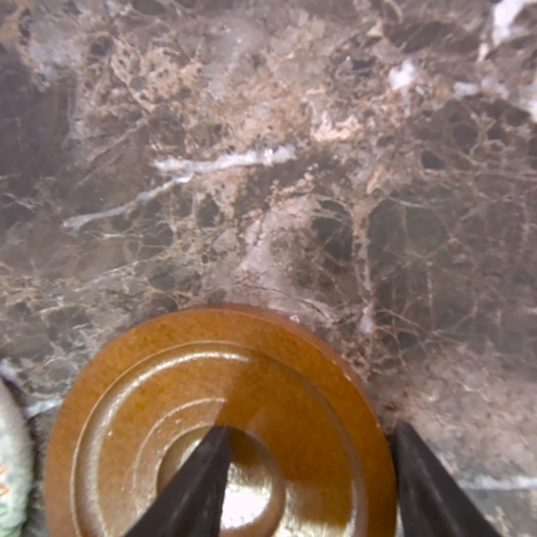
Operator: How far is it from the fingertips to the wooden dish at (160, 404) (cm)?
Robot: 4.6 centimetres
